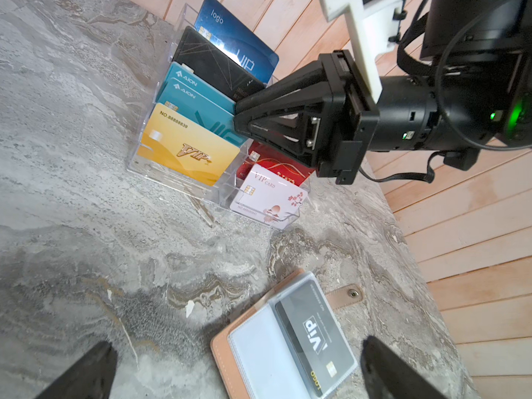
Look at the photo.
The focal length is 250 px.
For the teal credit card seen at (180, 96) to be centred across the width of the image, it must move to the right.
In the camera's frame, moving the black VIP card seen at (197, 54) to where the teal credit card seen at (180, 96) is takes 1.4 centimeters left, 3.1 centimeters down and 0.2 centimeters forward.
